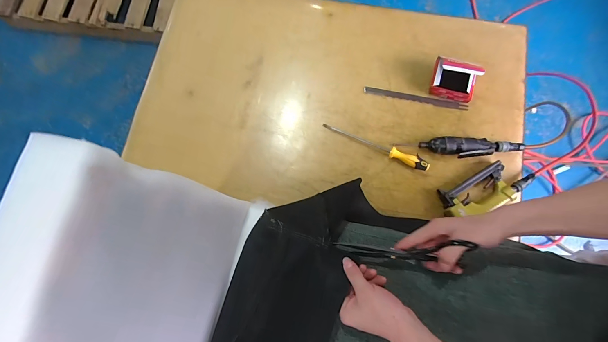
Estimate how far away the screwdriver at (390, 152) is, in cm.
76.8
